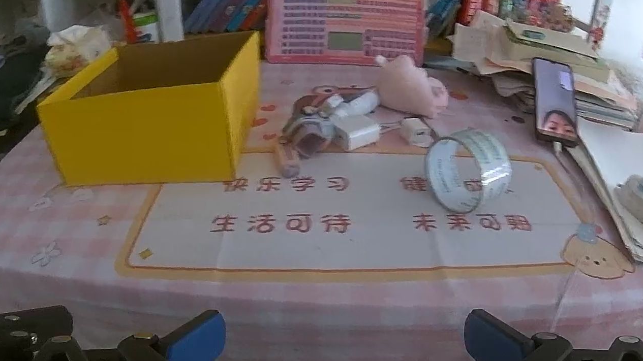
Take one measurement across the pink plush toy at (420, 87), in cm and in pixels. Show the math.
Physical size ≈ 11.1 cm
Edges: (375, 80), (448, 92)
Size in pixels = sqrt((448 - 375)^2 + (92 - 80)^2) = 74 px
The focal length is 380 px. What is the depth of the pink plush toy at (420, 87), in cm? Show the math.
Depth = focal length * physical size / size in pixels = 380 * 11.1 / 74 = 57.0 cm
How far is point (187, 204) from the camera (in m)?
0.39
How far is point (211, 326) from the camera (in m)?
0.12
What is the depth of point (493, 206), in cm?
40.8
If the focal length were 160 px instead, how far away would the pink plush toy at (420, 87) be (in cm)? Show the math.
Depth = focal length * physical size / size in pixels = 160 * 11.1 / 74 = 24.0 cm
